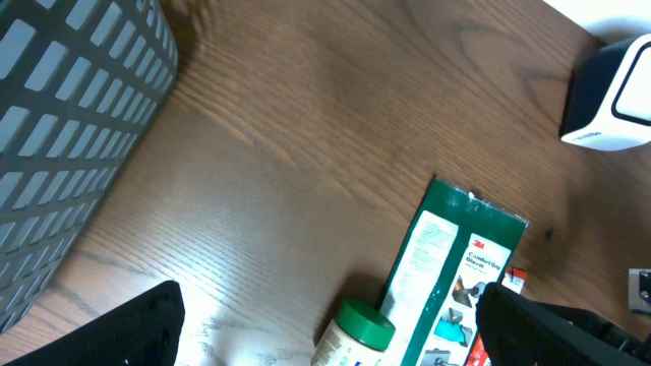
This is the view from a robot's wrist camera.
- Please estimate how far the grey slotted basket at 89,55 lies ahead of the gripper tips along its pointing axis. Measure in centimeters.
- Approx. 12.9 cm.
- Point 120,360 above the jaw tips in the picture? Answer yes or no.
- No.
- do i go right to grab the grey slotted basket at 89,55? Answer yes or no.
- no
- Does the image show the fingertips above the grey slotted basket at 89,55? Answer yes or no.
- No.
